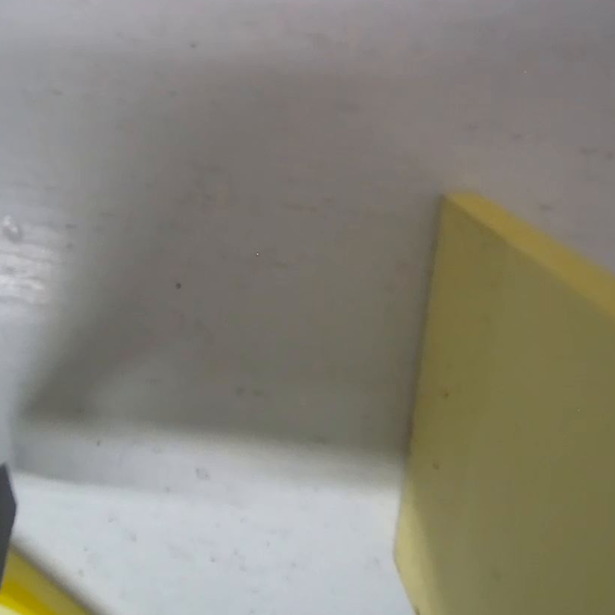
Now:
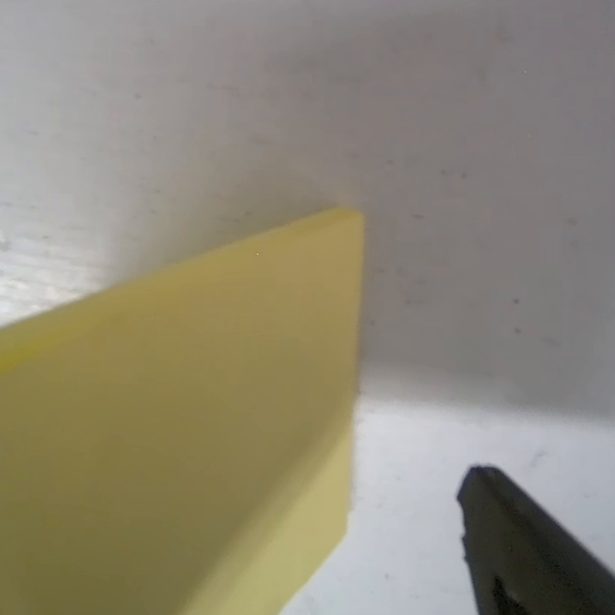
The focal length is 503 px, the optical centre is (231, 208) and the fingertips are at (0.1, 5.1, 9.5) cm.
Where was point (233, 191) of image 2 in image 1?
[312, 171]
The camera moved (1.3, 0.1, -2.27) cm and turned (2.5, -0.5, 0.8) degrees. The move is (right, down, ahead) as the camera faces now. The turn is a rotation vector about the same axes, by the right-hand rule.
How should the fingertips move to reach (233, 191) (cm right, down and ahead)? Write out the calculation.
Same point in image 1: (312, 171)
Lens distortion: small
With the camera's turn undone = (312, 171) rotated by (-2.5, 0.5, -0.8) degrees = (316, 192)
Disparity in x = 316 - 233 = 83 px
Pixels from centre = 316 - 231 = 85 px
Depth = (focal length * move right - pixels from centre * move ahead) / disparity = (503 * 1.3 - 85 * (-2.27)) / 83 = (653.9 - (-192.95)) / 83 = 846.85 / 83 = 10.2 cm
Right of the camera = (x - centre x) * depth / focal length = (233 - 231) * 10.2 / 503 = 0.0 cm
Down from the camera = (y - centre y) * depth / focal length = (191 - 208) * 10.2 / 503 = -0.3 cm
From the fingertips = (right, down, depth) - fingertips = (0.0, -0.3, 10.2) - (0.1, 5.1, 9.5) = (-0.1, -5.4, 0.7) cm
Would closing now pinch that exact spot? no
